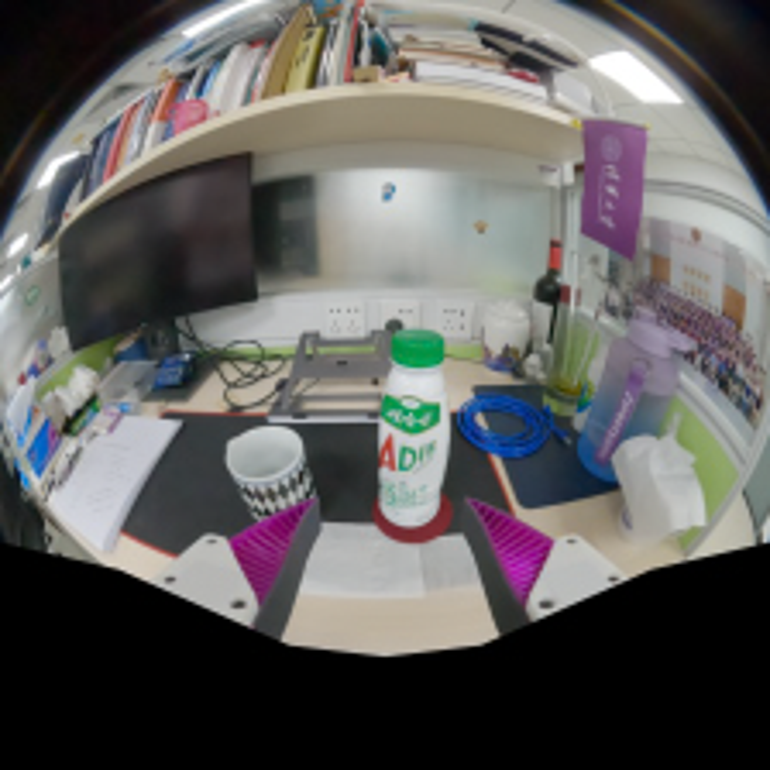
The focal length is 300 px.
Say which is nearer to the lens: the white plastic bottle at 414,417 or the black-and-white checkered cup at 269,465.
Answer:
The white plastic bottle is nearer.
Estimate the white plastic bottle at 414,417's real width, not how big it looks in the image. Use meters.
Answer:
roughly 0.056 meters
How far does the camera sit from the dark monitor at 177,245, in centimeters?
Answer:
Around 44.6 centimeters.
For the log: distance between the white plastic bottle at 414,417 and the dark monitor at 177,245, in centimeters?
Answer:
Somewhere around 58.4 centimeters.
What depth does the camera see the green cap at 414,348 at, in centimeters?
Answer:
The camera is 21.7 centimeters from the green cap at 414,348.
